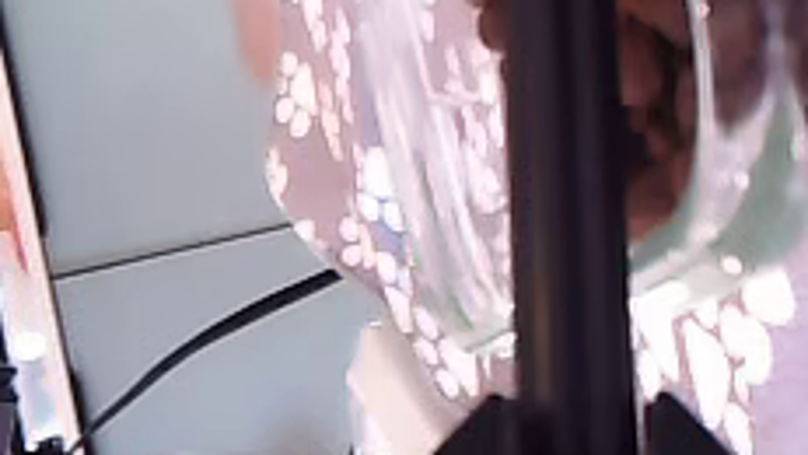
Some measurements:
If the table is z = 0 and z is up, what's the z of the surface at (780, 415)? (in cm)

0.0 centimetres

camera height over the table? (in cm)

11.2 centimetres

